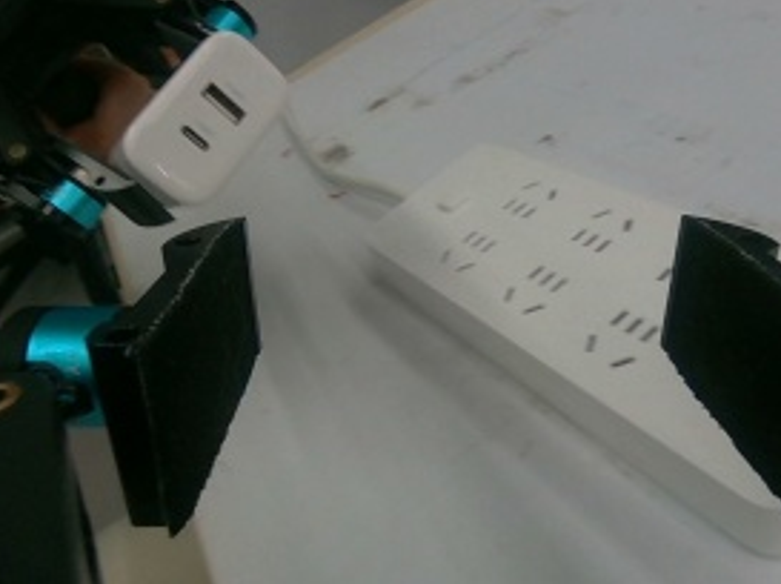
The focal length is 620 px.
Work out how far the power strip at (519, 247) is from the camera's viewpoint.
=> The camera is separated from the power strip at (519, 247) by 262 mm.
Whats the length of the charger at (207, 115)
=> Measured end to end, the charger at (207, 115) is approximately 50 mm.
